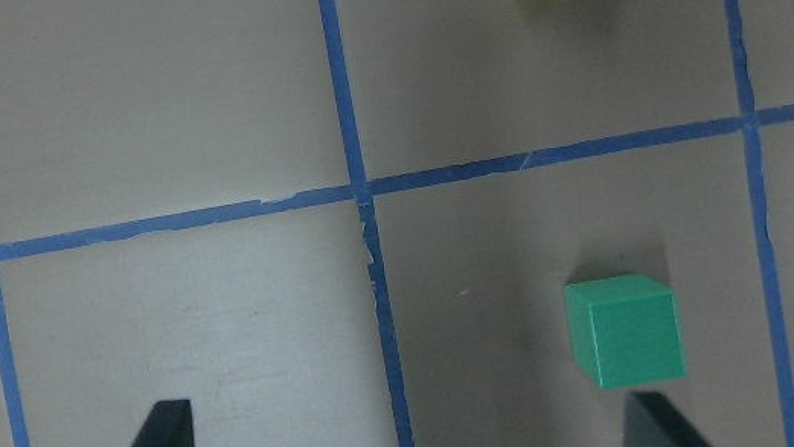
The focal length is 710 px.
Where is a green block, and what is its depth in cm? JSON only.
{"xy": [624, 322], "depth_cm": 38.4}
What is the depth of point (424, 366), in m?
0.438
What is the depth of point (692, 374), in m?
0.436
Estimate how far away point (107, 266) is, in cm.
43.7
